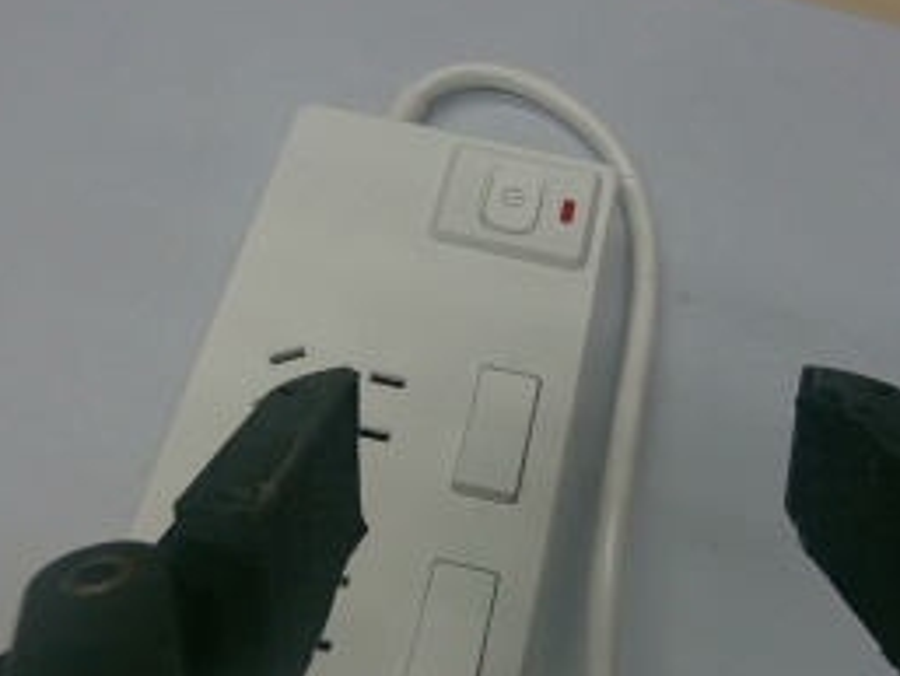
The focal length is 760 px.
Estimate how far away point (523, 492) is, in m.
0.161
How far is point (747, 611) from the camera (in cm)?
17.9
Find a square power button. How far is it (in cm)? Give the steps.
Location: (520, 204)
Edge pixels: (441, 189), (592, 221)
Size in pixels = √((592 - 441)² + (221 - 189)²) = 154 px
Actual size ≈ 3.7 cm
Distance from the camera = focal length · actual size / size in pixels = 760 · 3.7 / 154 = 18.3 cm
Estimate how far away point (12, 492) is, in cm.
18.0
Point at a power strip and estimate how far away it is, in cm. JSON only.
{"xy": [418, 278], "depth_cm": 17.8}
